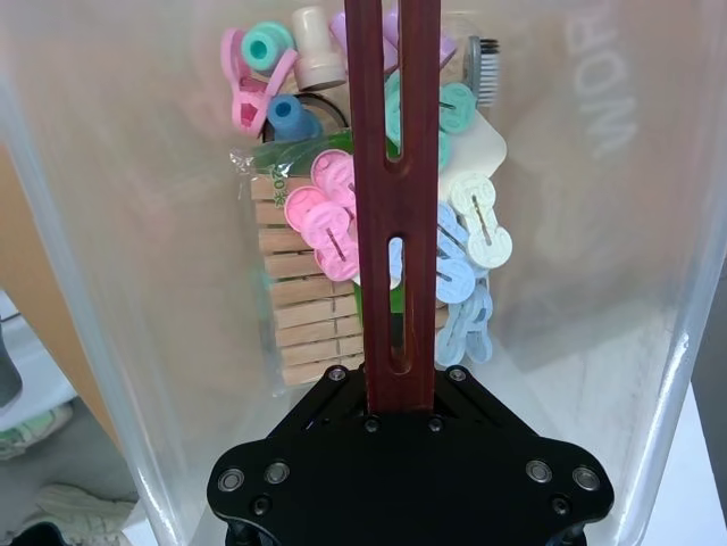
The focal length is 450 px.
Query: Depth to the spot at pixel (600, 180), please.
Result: 35.1 centimeters
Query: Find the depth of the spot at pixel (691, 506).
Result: 39.9 centimeters
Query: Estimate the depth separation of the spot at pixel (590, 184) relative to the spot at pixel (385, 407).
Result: 22.1 centimeters
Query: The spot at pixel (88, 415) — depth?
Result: 97.6 centimeters
